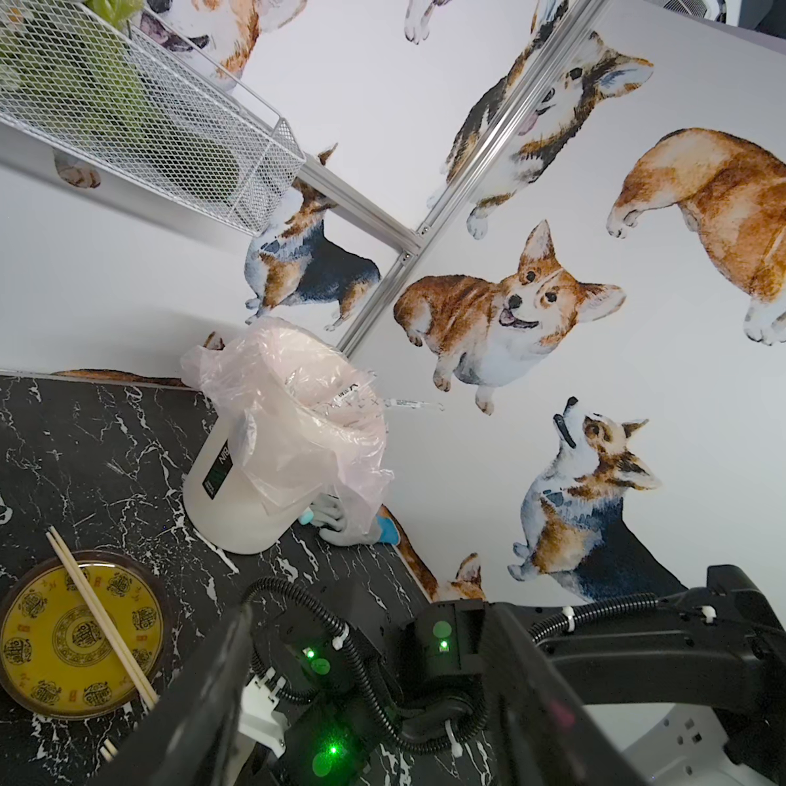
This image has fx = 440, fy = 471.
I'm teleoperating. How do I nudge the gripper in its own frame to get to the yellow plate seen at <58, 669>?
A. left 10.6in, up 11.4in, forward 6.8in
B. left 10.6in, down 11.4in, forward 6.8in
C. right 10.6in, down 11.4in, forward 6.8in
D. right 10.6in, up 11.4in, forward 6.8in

B

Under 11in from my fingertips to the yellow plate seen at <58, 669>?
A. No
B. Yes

A

